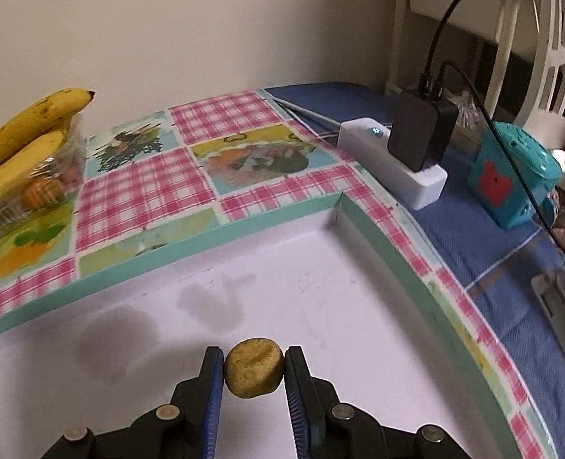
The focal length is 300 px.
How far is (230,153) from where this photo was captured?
0.957 feet

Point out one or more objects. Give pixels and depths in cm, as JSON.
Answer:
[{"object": "small round tan fruit", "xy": [254, 368], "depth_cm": 10.5}]

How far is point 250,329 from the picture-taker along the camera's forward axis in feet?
0.538

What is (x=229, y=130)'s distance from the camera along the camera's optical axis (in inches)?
13.23

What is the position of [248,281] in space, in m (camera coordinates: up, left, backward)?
(-0.033, 0.021, -0.187)

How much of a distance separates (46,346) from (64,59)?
354mm

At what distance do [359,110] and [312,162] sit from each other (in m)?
0.181

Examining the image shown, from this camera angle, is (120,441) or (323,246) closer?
(120,441)

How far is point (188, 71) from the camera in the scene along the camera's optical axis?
1.210ft

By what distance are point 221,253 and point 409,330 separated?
5.02 inches

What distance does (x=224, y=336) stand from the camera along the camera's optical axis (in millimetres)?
160

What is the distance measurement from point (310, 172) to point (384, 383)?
0.177 metres

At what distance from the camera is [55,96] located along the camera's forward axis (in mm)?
223

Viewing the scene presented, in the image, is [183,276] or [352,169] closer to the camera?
[183,276]

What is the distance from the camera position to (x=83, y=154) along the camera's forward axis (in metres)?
0.281

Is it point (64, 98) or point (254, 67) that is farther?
point (254, 67)

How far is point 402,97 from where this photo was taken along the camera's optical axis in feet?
0.719

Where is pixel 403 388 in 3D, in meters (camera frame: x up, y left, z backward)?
(-0.084, -0.070, -0.141)
